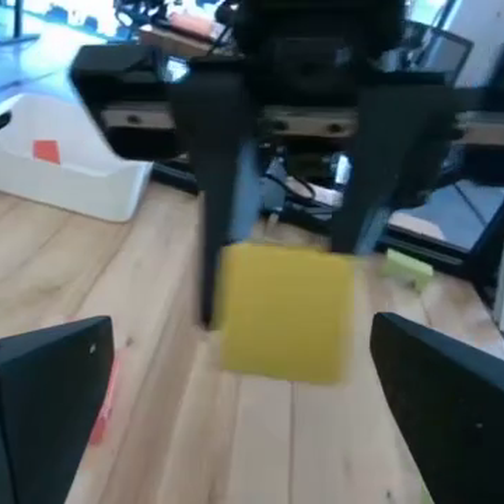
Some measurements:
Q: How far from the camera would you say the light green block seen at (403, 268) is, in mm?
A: 601 millimetres
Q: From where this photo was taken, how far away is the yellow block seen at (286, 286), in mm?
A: 101 millimetres
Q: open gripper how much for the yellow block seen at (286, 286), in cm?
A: 3.0 centimetres
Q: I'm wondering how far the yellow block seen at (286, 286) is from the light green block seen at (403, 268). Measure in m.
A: 0.559 metres
